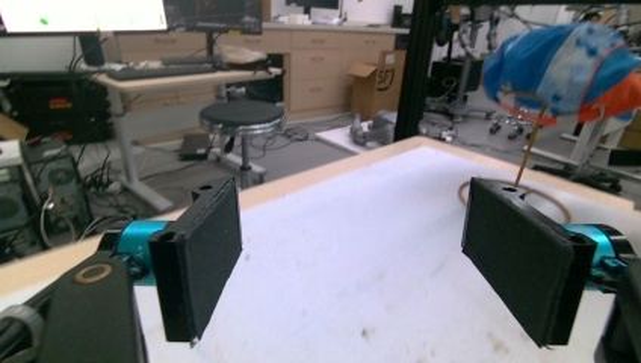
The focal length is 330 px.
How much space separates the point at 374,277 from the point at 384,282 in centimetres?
1.2

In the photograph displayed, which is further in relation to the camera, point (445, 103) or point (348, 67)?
point (445, 103)

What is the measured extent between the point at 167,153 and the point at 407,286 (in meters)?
2.300

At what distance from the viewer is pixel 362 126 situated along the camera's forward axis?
8.738 feet

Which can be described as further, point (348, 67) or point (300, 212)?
point (348, 67)

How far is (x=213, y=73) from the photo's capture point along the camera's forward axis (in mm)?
1552

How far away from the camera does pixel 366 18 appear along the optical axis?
12.194ft

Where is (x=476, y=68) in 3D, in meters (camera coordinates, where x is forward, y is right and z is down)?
(4.116, 1.968, -1.419)

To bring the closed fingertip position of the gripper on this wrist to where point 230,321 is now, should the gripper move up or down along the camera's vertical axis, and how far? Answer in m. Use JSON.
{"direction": "down", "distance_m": 0.119}

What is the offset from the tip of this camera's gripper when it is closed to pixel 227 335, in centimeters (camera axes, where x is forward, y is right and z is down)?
(17.0, -9.0, 12.6)

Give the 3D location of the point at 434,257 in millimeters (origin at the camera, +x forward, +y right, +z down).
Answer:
(392, 136, 91)

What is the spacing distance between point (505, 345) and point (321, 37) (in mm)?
3070

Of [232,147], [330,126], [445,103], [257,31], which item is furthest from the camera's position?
[445,103]

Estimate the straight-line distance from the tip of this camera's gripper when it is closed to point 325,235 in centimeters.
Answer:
31.6

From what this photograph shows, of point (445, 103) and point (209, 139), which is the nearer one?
point (209, 139)

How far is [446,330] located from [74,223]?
161.5 cm

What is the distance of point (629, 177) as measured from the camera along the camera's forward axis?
6.987ft

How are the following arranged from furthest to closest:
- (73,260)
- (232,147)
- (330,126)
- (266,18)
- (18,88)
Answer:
1. (330,126)
2. (266,18)
3. (18,88)
4. (232,147)
5. (73,260)

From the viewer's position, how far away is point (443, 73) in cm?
385.6

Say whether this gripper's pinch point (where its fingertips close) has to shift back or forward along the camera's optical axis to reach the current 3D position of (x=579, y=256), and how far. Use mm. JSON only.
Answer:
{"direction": "back", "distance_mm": 49}

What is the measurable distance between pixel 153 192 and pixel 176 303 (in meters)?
1.751

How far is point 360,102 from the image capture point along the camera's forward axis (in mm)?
3199

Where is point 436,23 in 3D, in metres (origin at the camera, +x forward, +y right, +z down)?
(1.369, 0.483, -0.662)

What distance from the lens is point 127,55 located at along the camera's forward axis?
2140mm

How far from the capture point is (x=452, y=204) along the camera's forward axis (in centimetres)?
51.0

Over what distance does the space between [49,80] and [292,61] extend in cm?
175.3

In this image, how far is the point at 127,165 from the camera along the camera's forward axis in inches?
65.52
